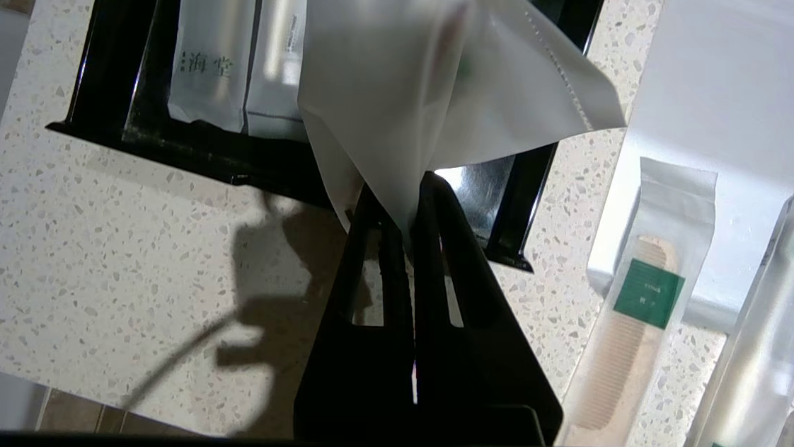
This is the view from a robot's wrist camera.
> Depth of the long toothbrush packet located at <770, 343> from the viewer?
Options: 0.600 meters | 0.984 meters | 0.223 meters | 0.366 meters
0.223 meters
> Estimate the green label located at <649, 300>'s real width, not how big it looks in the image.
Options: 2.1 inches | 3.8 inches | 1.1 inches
1.1 inches
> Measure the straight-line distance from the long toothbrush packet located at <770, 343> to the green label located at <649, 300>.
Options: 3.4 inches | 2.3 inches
2.3 inches
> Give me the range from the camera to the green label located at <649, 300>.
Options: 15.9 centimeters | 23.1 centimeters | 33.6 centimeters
23.1 centimeters
